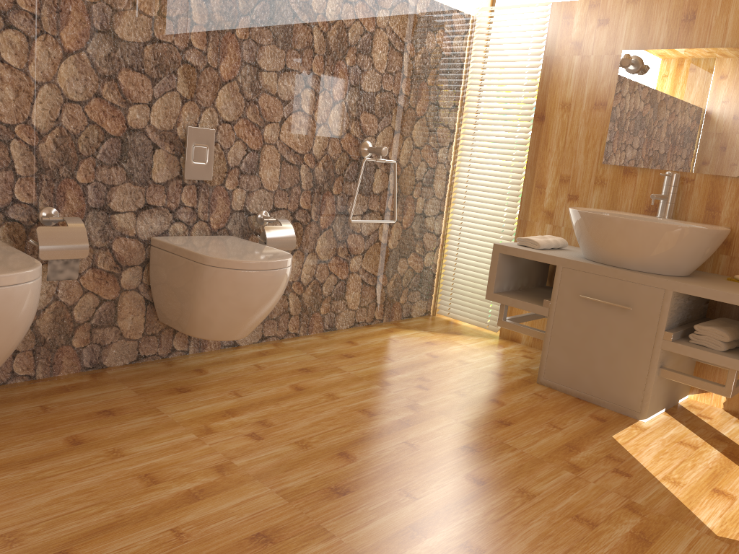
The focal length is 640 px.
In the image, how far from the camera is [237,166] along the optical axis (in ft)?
8.61

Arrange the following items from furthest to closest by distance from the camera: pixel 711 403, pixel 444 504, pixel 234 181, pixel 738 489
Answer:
pixel 711 403 → pixel 234 181 → pixel 738 489 → pixel 444 504

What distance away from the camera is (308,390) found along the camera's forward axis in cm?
244

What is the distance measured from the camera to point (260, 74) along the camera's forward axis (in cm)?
261

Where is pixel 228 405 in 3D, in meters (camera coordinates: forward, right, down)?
(2.23, -0.49, 0.45)

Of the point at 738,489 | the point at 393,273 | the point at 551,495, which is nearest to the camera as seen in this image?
the point at 551,495

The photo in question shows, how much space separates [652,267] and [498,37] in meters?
1.60

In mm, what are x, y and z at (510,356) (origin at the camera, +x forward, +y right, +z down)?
(3186, 702, 397)

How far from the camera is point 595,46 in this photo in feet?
10.1

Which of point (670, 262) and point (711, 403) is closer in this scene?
point (670, 262)

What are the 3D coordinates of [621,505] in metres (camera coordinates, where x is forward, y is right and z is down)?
(1.85, 0.73, 0.66)

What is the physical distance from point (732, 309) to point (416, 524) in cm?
186

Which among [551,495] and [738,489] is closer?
[551,495]

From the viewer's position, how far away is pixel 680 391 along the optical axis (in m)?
2.77

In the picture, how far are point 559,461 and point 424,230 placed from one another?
176 cm

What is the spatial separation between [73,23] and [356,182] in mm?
1429

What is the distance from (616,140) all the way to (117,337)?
7.76 ft

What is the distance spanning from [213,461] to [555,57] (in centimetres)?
254

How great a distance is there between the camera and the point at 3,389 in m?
2.15

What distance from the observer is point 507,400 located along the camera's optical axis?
2.58m

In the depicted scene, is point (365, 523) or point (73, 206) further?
point (73, 206)

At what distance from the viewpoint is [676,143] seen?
283 cm

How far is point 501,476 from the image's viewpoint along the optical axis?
1941 mm
